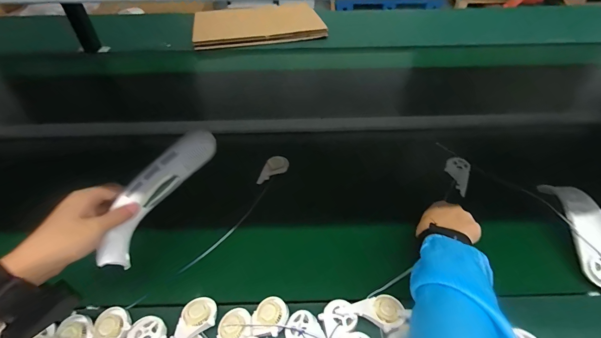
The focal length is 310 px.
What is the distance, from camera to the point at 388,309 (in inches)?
16.53

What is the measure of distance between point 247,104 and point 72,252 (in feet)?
2.902

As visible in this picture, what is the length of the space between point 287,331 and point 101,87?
1.033 meters

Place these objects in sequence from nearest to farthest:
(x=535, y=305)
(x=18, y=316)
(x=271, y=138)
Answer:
(x=18, y=316)
(x=535, y=305)
(x=271, y=138)

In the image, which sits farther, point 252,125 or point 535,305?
point 252,125

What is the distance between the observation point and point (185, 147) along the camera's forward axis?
0.403 m

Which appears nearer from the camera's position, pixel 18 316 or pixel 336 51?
pixel 18 316

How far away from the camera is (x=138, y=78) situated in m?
1.044

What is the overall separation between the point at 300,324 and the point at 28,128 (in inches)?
30.79

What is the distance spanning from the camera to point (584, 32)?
1.179 m

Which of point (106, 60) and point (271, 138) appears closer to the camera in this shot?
point (271, 138)

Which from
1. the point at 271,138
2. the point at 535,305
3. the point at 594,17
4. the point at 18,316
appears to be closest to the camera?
the point at 18,316

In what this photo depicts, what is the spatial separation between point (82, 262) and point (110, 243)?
0.143 metres

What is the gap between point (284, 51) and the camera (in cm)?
107.3

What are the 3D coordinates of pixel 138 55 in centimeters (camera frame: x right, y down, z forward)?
(-55.4, -39.0, 105.8)

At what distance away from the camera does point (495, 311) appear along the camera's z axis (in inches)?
10.17

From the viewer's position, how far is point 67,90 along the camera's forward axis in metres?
1.007

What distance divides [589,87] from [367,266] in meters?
1.382

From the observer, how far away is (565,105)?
1.328m

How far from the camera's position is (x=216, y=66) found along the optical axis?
3.554 feet

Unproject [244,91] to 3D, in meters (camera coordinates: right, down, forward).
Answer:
(-0.205, -0.283, 1.131)

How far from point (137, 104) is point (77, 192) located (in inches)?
33.70

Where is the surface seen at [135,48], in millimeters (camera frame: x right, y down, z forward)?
(-569, -416, 1063)
